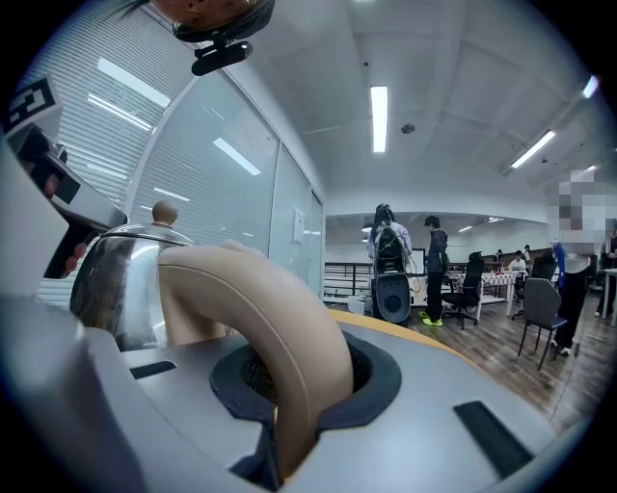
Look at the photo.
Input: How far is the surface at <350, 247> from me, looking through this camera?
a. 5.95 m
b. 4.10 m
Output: a. 5.95 m
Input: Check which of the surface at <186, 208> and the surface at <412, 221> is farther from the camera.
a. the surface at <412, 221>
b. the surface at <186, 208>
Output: a. the surface at <412, 221>
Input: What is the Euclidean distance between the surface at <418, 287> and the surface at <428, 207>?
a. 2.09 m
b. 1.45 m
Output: a. 2.09 m
